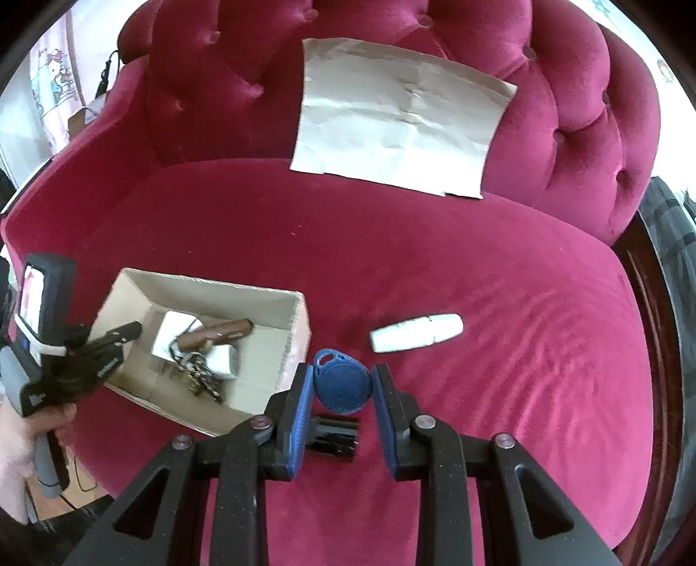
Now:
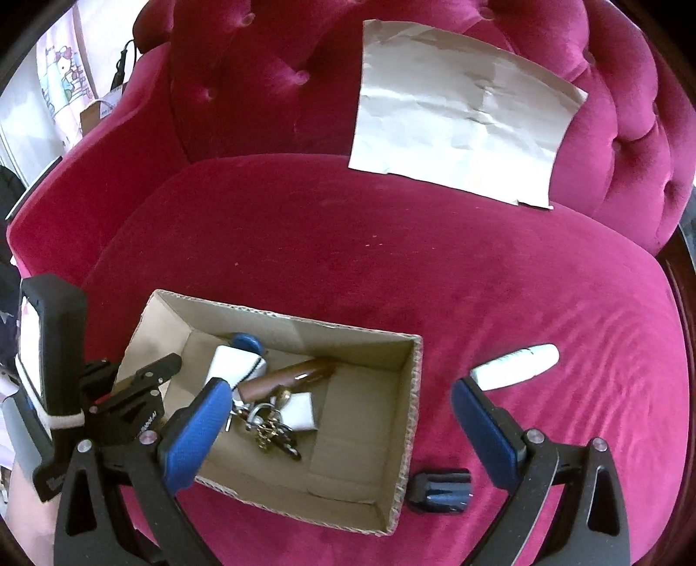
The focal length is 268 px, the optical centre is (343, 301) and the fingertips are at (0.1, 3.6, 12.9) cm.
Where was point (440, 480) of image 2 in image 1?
[328, 422]
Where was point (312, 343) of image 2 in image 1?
[231, 305]
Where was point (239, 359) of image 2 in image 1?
[181, 320]
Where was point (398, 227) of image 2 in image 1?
[322, 217]
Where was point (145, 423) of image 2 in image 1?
[108, 364]
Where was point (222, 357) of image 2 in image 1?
[168, 319]
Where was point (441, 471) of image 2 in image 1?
[331, 415]
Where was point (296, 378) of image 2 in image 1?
[220, 334]
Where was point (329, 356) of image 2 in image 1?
[246, 318]
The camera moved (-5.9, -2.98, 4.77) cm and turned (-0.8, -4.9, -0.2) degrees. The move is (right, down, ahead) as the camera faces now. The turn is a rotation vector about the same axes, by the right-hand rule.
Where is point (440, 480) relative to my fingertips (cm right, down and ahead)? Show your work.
Match in image 1: (328, 422)
Lens distortion: too large to triangulate
Estimated depth ≈ 13.9 cm
Right of the camera ≈ 6.3 cm
Down from the camera ≈ 11.7 cm
Offset = (right, down, depth) − fingertips = (6.3, 11.7, 13.9) − (0.1, 3.6, 12.9) = (6.2, 8.1, 1.0) cm
If I closed now, would that point be between the fingertips? no
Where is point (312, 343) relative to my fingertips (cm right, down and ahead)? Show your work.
Match in image 1: (231, 305)
Lens distortion: too large to triangulate
Estimated depth ≈ 18.9 cm
Right of the camera = (x − centre x) × depth / focal length = (312 − 343) × 18.9 / 268 = -2.2 cm
Down from the camera = (y − centre y) × depth / focal length = (343 − 301) × 18.9 / 268 = 3.0 cm
Offset = (right, down, depth) − fingertips = (-2.2, 3.0, 18.9) − (0.1, 3.6, 12.9) = (-2.3, -0.6, 6.0) cm
If I closed now, would that point be between the fingertips? no
